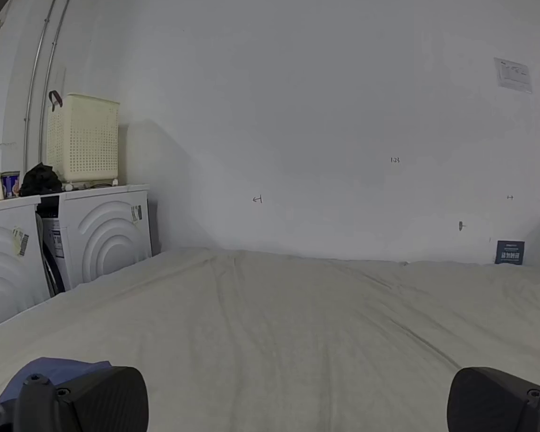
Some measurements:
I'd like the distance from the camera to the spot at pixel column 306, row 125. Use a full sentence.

Measured from the camera, the spot at pixel column 306, row 125 is 119.7 centimeters away.

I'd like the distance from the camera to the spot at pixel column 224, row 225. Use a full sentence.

Measured from the camera, the spot at pixel column 224, row 225 is 137.3 centimeters away.

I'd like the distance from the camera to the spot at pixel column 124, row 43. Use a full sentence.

Measured from the camera, the spot at pixel column 124, row 43 is 146.6 centimeters away.

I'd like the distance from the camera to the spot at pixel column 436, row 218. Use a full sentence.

Measured from the camera, the spot at pixel column 436, row 218 is 106.9 centimeters away.

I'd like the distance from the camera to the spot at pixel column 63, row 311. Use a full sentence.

Measured from the camera, the spot at pixel column 63, row 311 is 59.7 centimeters away.

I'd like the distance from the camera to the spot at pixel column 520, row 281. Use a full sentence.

Measured from the camera, the spot at pixel column 520, row 281 is 70.1 centimeters away.

